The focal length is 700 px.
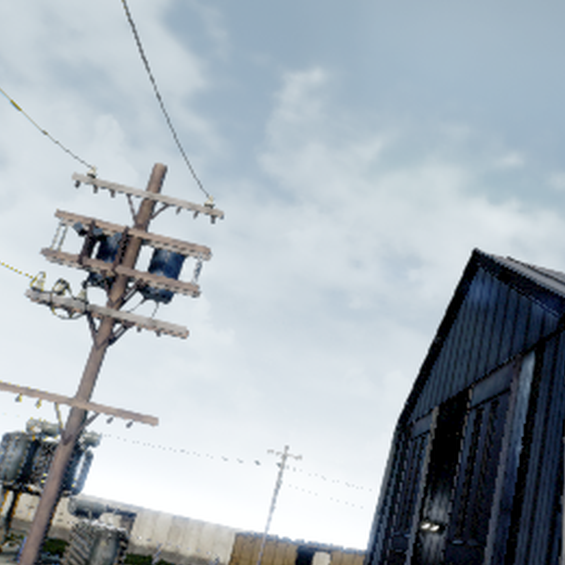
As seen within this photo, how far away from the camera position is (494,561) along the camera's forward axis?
56.7ft

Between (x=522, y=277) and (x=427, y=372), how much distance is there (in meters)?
13.9

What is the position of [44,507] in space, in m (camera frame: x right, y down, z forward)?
(-3.16, 3.11, 9.72)

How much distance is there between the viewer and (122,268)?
10.8m

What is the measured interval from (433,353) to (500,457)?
48.9 feet

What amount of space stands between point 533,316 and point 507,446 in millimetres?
3848

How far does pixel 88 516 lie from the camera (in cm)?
3660

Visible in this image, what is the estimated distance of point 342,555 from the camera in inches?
1860

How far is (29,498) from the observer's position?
187 ft

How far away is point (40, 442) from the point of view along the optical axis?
40.9 m

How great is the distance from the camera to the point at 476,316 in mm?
26508

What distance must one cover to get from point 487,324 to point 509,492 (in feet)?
26.7

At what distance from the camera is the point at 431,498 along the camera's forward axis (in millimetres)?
37023

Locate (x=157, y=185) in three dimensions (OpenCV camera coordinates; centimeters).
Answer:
(-187, -145, 1133)

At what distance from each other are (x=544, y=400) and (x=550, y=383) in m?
0.50

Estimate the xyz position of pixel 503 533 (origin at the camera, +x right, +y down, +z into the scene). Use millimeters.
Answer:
(5802, 6614, 17182)

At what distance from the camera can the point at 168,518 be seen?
5661 centimetres
